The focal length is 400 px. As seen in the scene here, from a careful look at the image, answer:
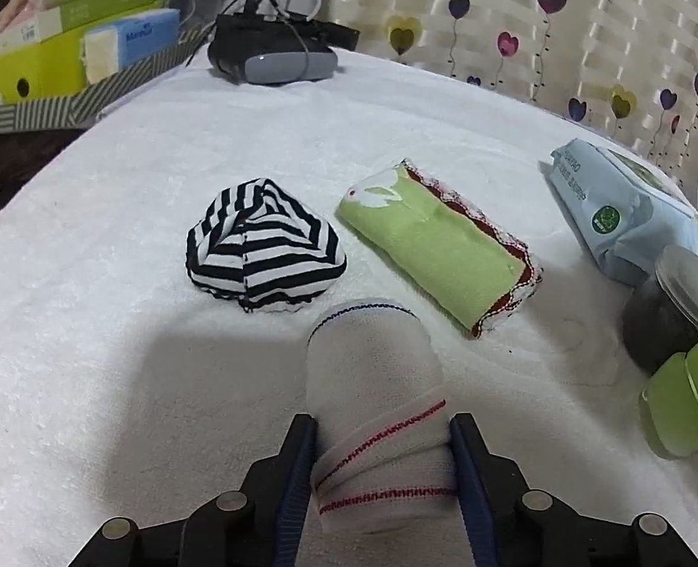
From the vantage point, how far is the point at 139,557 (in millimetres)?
58

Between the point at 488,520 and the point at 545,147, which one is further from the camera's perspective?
the point at 545,147

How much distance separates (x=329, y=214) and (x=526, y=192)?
0.581ft

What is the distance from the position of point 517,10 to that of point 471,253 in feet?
2.189

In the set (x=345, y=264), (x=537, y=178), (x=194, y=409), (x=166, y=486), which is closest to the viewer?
(x=166, y=486)

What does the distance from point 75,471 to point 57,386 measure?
0.041 meters

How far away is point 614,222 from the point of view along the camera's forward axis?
0.237 m

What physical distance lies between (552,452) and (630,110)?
0.820 metres

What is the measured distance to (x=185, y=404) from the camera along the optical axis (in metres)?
0.141

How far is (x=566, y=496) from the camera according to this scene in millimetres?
130

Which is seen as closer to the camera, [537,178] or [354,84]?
[537,178]

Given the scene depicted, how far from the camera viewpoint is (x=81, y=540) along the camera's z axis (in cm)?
9.5

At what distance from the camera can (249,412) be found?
14.3cm

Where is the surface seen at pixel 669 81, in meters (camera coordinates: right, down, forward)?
(0.627, -0.435, 0.532)

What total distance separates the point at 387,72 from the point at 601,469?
50.6cm

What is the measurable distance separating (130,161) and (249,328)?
186 millimetres

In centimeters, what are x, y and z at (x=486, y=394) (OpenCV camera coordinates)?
(6.1, 4.8, 16.3)

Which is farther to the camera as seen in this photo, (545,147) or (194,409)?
(545,147)

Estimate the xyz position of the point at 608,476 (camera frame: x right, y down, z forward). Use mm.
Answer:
(118, 86, 138)

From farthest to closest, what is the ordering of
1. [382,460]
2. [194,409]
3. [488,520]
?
[194,409] → [382,460] → [488,520]

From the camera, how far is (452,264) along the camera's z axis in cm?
18.3

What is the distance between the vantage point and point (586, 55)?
54.3 centimetres

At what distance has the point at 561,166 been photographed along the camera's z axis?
0.312 meters
